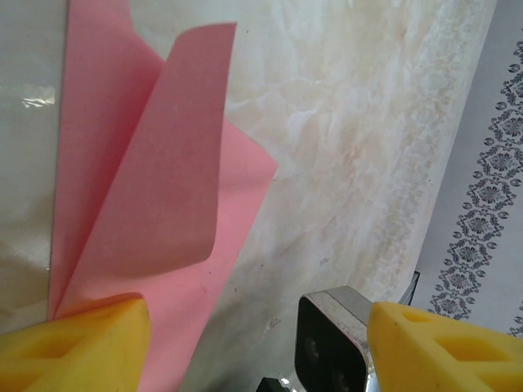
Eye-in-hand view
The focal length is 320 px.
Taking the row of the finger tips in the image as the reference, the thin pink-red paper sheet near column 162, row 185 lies above it.
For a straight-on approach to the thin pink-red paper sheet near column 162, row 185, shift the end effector 2.4 centimeters to the left and 3.9 centimeters up.
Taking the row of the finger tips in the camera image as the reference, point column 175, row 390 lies below it.
